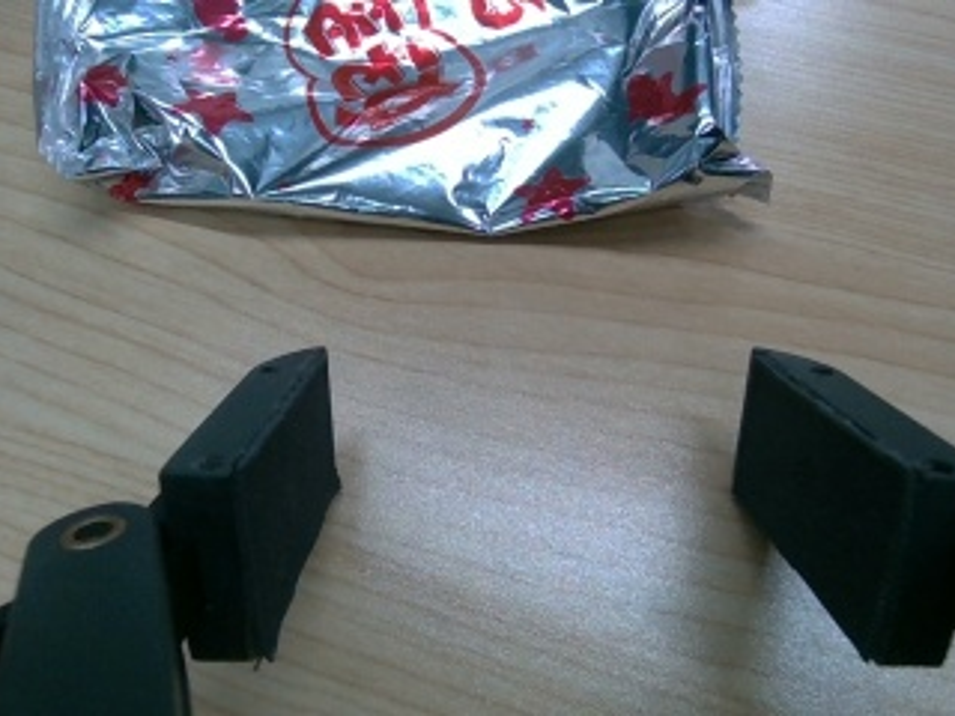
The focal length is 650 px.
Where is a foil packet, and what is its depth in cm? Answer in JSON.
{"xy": [401, 102], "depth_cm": 14.2}
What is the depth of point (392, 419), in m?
0.111
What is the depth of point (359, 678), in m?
0.091
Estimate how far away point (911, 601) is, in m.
0.064
